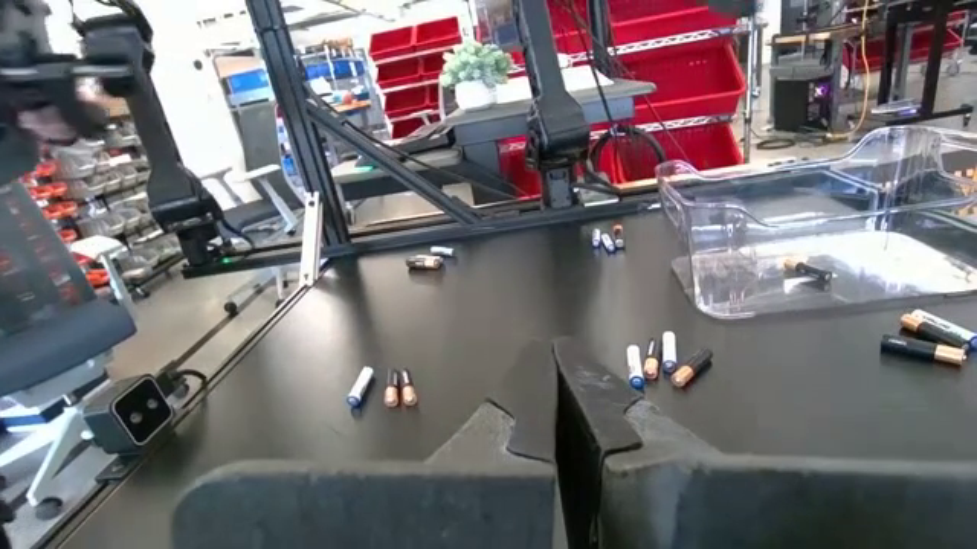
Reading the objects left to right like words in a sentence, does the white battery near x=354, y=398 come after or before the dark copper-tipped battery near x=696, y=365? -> Before.
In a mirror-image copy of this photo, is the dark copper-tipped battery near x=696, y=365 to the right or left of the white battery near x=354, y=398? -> Left.
